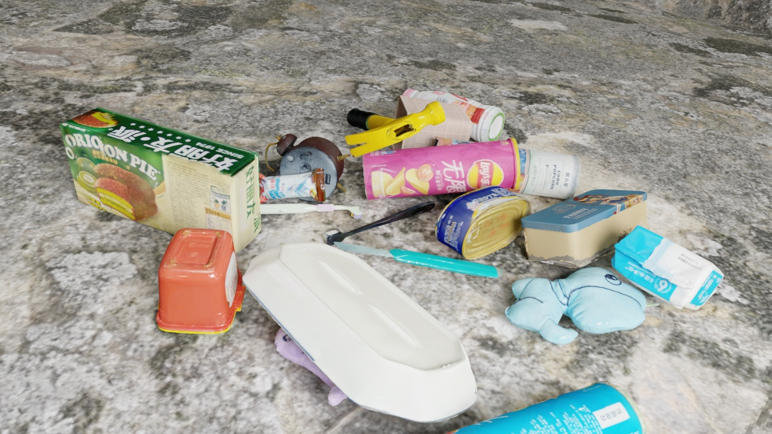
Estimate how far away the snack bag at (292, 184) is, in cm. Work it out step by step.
Edges: (259, 186), (324, 184)
Actual size ≈ 8.7 cm
Apparent size = √((324 - 259)² + (186 - 184)²) = 65 px
Focal length ≈ 550 px
Distance from the camera = focal length · actual size / apparent size = 550 · 8.7 / 65 = 73.6 cm
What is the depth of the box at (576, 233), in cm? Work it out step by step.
Edges: (525, 250), (646, 204)
Actual size ≈ 16.5 cm
Apparent size = √((646 - 525)² + (250 - 204)²) = 129 px
Distance from the camera = focal length · actual size / apparent size = 550 · 16.5 / 129 = 70.3 cm
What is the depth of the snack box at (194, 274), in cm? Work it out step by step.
Edges: (200, 229), (200, 333)
Actual size ≈ 10.5 cm
Apparent size = 333 - 229 = 104 px
Distance from the camera = focal length · actual size / apparent size = 550 · 10.5 / 104 = 55.5 cm
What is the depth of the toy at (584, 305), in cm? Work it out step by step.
Edges: (507, 318), (643, 294)
Actual size ≈ 15.2 cm
Apparent size = √((643 - 507)² + (318 - 294)²) = 138 px
Distance from the camera = focal length · actual size / apparent size = 550 · 15.2 / 138 = 60.6 cm
